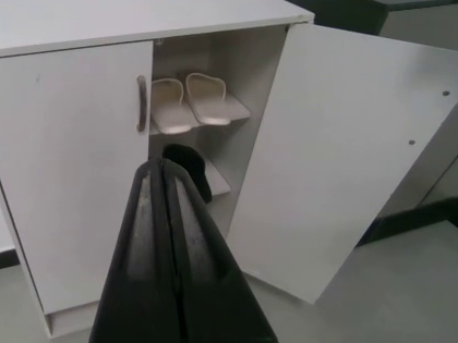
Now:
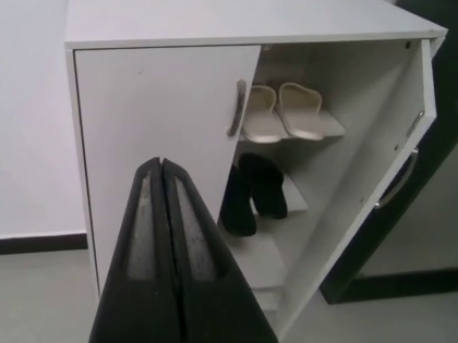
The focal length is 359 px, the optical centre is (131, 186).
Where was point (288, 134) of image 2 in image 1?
[198, 122]
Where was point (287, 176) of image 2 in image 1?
[209, 162]
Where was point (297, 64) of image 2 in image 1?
[201, 55]
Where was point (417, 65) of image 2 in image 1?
[294, 47]
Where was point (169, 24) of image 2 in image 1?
[59, 27]
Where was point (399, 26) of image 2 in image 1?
[274, 13]
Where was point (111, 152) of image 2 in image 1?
[23, 163]
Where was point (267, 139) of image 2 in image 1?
[179, 130]
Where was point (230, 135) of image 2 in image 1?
[140, 131]
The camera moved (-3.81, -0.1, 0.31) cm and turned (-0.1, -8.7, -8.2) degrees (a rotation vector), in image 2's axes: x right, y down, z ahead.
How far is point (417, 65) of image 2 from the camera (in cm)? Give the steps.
In image 1: (294, 47)
Lens distortion: small
Without the rotation = (294, 47) rotated by (0.1, 8.7, 8.2) degrees = (386, 65)
Shift in x = 386 − 417 = -31 px
Pixels from centre = 386 − 131 = 255 px
Depth = (focal length × move right − pixels from centre × move ahead) / shift = (359 × (-3.81) − 255 × 0.31) / (-31) = (-1367.79 − 79.05) / (-31) = -1446.84 / (-31) = 46.7 cm
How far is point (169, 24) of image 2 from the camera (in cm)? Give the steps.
In image 1: (59, 27)
Lens distortion: small
Without the rotation = (59, 27) rotated by (0.1, 8.7, 8.2) degrees = (137, 24)
Shift in x = 137 − 169 = -32 px
Pixels from centre = 137 − 131 = 6 px
Depth = (focal length × move right − pixels from centre × move ahead) / shift = (359 × (-3.81) − 6 × 0.31) / (-32) = (-1367.79 − 1.86) / (-32) = -1369.65 / (-32) = 42.8 cm
